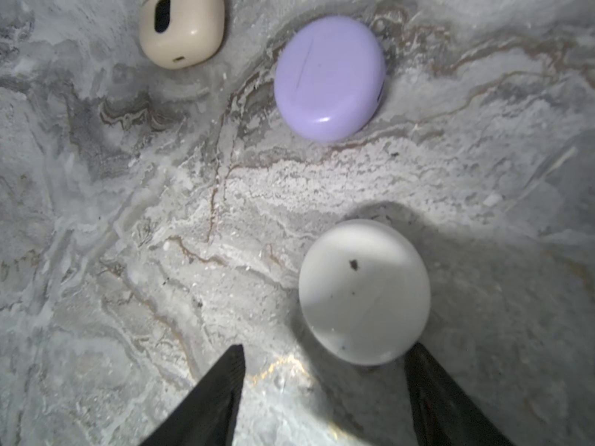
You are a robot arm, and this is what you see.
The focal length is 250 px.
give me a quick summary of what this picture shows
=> A dark two-fingered gripper reaches toward a round white object on a marbled surface, with a smooth lilac object and part of a cream-coloured one farther back.
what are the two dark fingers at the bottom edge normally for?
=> Gripping and picking up objects
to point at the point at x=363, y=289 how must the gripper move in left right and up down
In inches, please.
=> right: 0.6 and up: 1.0
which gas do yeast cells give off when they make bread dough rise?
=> Carbon dioxide
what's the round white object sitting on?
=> It's sitting on a grey marbled surface with brownish veins.
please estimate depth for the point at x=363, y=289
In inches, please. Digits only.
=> 3.5
